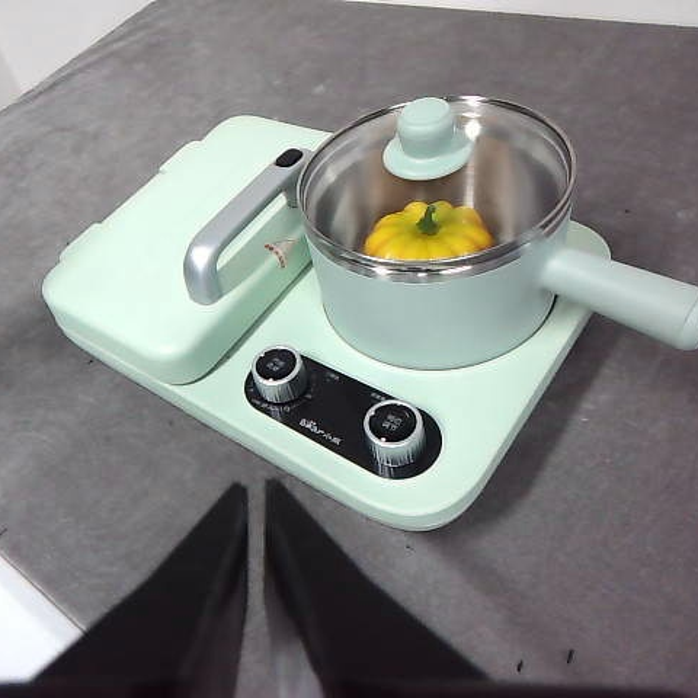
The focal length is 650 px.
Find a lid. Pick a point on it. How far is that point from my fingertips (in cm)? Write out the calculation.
Where the fingertips would meet: pixel (258, 504), depth ~ 12.3 cm
Lid: pixel (492, 156), depth ~ 40.7 cm
Forward = object depth - fingertip depth = 40.7 - 12.3 = 28.4 cm
Right of the fingertips ~ 14.7 cm
Down from the fingertips ~ -14.8 cm
Distance = sqrt(forward**2 + right**2 + down**2) = sqrt(28.4**2 + 14.7**2 + (-14.8)**2) = 35.2 cm
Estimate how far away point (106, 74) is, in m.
0.927
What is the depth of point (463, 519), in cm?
40.1
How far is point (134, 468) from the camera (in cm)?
48.3
